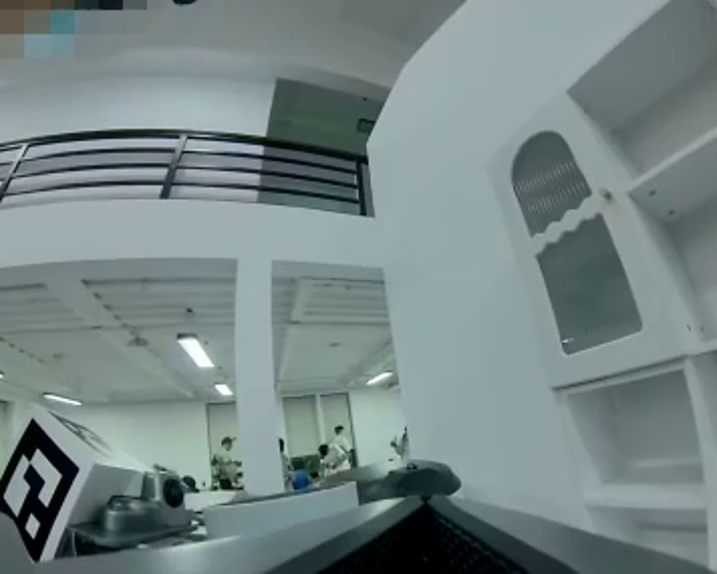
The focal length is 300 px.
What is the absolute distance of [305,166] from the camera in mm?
2729

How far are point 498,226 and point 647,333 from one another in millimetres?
768

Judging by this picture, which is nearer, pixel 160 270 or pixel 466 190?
pixel 466 190

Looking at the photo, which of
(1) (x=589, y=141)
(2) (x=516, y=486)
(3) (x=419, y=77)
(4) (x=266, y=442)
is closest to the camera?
(1) (x=589, y=141)

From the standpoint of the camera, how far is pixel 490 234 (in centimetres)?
110.0

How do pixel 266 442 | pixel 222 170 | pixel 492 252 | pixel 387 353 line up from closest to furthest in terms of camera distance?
pixel 492 252 < pixel 266 442 < pixel 222 170 < pixel 387 353

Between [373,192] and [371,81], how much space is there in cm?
164.7

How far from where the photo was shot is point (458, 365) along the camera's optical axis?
1.229m

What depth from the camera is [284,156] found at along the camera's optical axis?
2.735m

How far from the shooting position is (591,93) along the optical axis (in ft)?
1.757

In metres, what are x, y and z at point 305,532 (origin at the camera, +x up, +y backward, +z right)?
(-0.069, -0.072, -0.019)

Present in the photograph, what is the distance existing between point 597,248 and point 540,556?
59.6 centimetres

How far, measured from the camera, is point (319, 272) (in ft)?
7.165

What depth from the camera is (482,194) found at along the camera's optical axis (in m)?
1.161

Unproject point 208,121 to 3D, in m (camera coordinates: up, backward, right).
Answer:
(1.536, -2.742, -1.407)

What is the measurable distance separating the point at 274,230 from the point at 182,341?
1.587 m

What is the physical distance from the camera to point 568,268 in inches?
20.71

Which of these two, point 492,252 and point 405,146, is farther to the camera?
point 405,146

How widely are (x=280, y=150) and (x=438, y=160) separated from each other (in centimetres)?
172.4

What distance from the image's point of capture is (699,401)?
0.252m

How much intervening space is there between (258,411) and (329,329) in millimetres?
1975

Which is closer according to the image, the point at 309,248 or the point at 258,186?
the point at 309,248

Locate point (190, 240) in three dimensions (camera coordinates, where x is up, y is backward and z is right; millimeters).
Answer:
(308, -1887, -1035)
